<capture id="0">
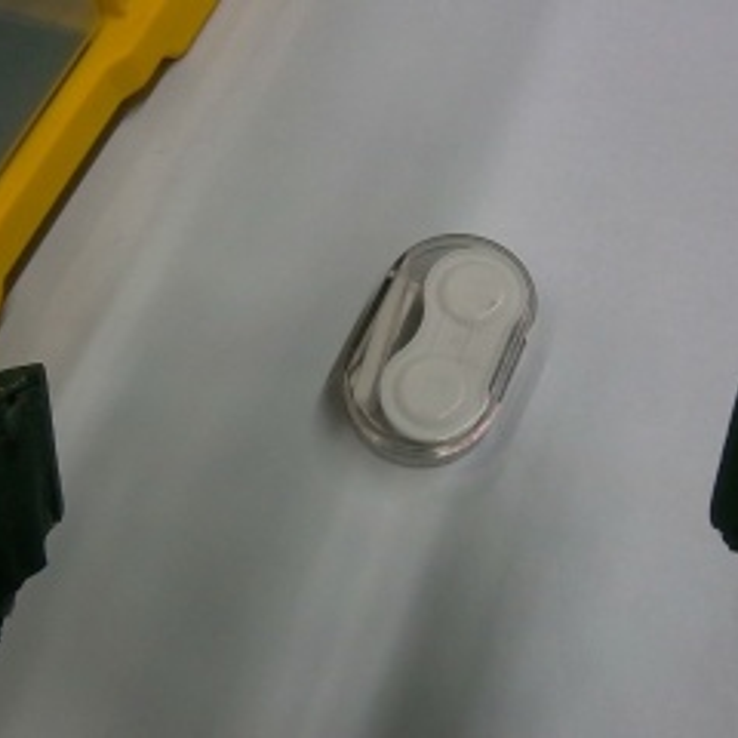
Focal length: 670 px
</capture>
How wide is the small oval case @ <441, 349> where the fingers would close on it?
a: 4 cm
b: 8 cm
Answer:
a
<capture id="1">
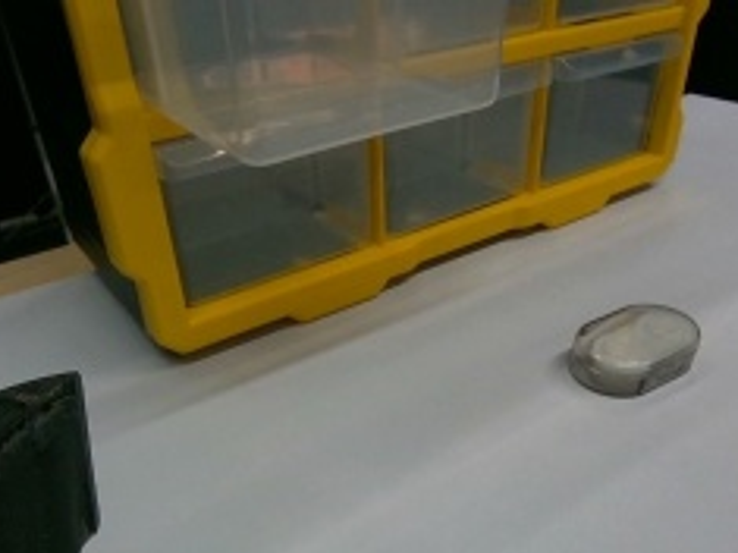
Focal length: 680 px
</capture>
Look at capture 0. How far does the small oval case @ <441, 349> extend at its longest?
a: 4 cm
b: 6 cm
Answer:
b
